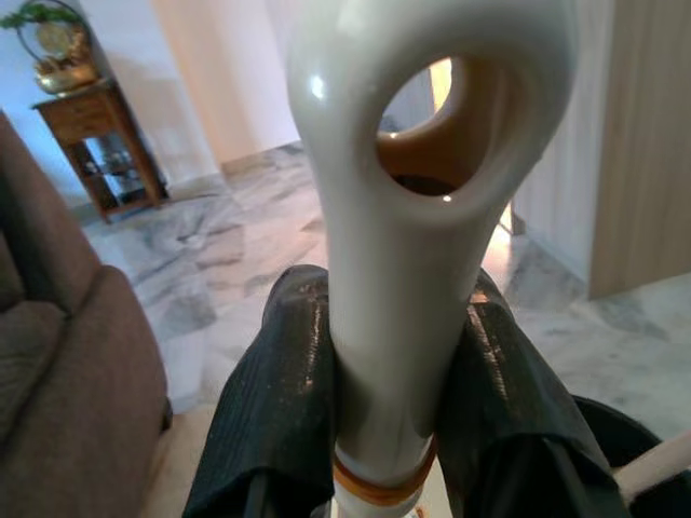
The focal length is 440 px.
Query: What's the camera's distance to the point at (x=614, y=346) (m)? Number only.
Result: 0.988
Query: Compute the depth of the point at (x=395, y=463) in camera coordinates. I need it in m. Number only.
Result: 0.079
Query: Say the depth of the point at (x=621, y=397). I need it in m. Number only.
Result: 0.874
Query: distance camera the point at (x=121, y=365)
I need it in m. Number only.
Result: 0.852
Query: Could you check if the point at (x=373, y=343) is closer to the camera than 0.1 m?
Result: yep
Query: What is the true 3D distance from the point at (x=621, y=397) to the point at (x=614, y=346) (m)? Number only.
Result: 0.149
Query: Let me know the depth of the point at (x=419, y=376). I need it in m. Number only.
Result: 0.067
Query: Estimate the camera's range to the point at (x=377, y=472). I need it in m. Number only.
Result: 0.080
